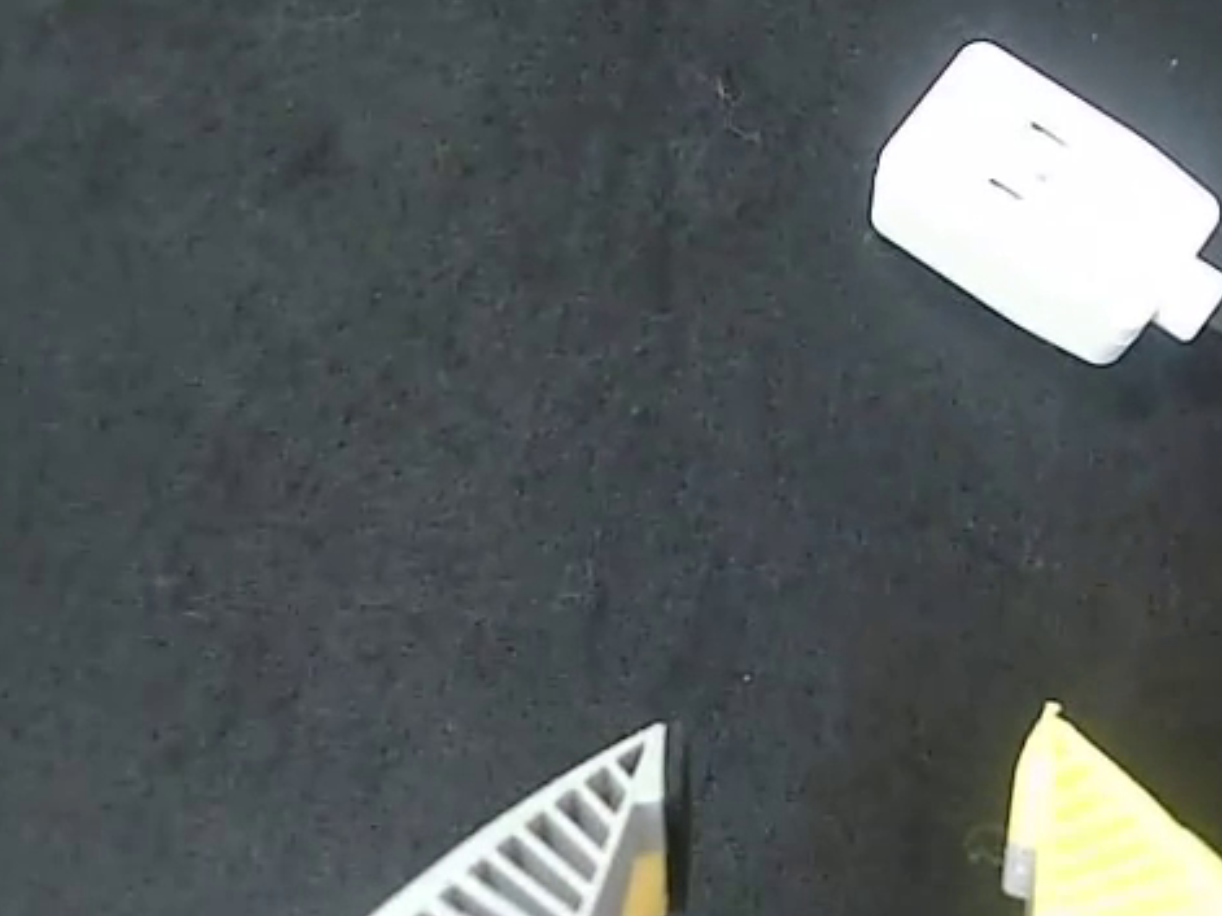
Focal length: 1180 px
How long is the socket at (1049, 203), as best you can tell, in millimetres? 56 mm
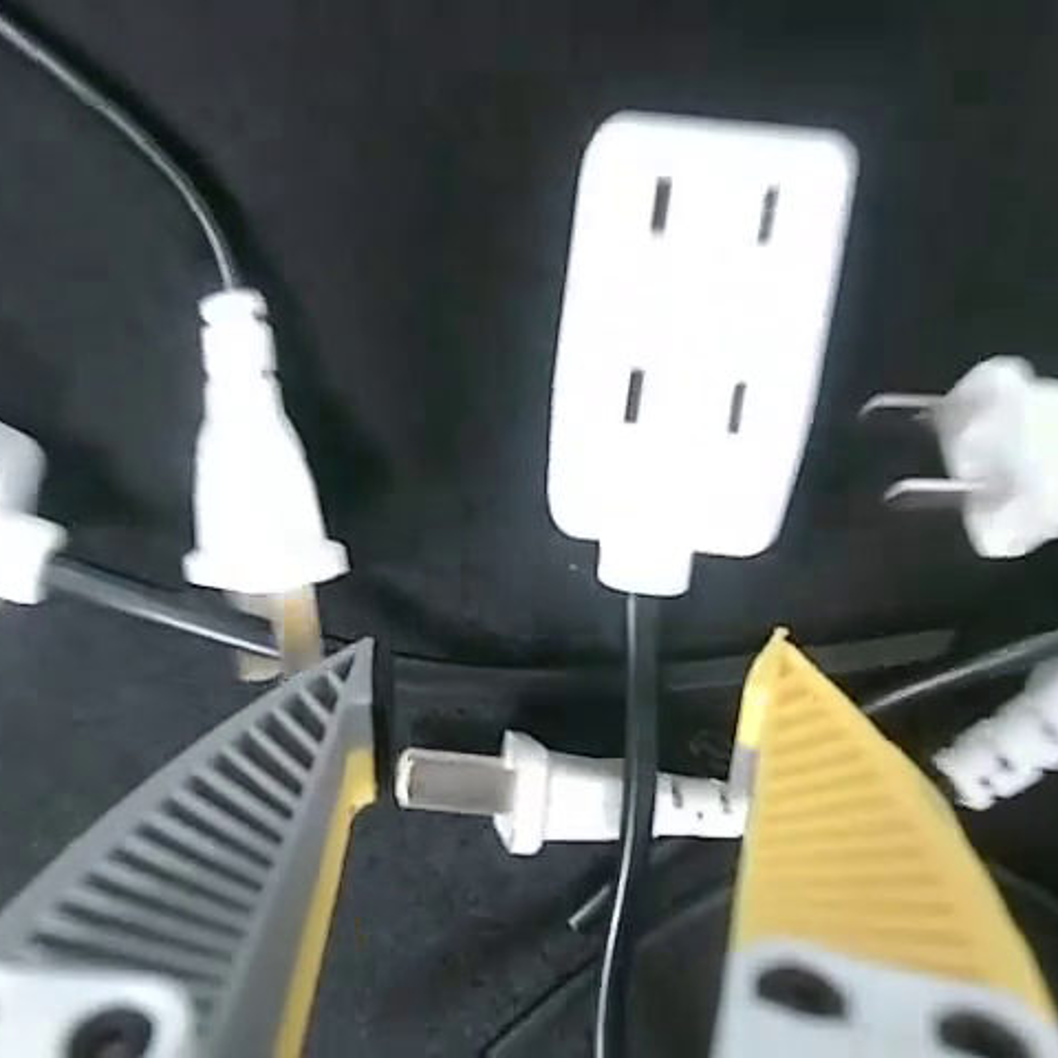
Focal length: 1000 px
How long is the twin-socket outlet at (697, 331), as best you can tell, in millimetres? 56 mm
